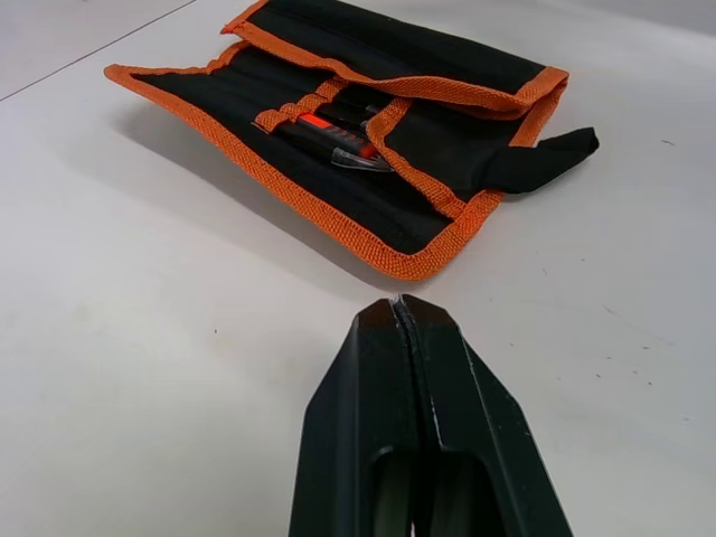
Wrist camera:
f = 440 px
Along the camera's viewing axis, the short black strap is 18 centimetres out.
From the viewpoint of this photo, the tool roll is 20 centimetres away.
